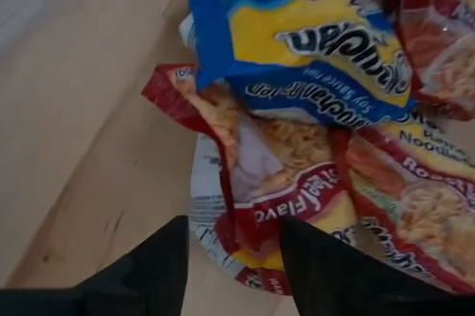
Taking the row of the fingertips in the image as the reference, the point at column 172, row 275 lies below it.
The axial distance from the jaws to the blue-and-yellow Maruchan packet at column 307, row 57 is 2.2 cm.
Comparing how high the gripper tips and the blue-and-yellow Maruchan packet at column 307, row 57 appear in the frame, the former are lower.
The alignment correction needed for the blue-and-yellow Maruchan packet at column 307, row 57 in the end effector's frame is 2.4 cm right and 5.7 cm up.
